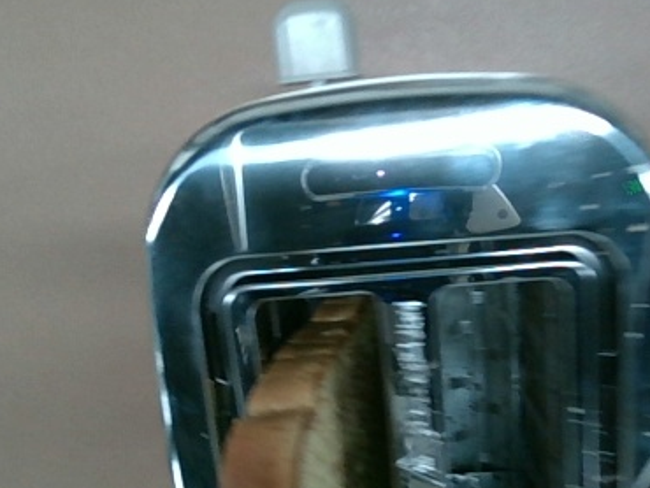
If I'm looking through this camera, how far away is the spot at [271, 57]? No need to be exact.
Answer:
Maybe 36 centimetres.
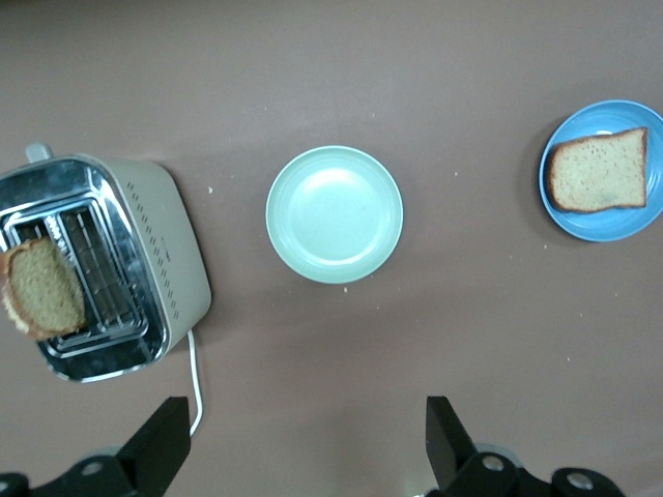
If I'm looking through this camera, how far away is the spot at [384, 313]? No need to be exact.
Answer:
Maybe 63 centimetres.
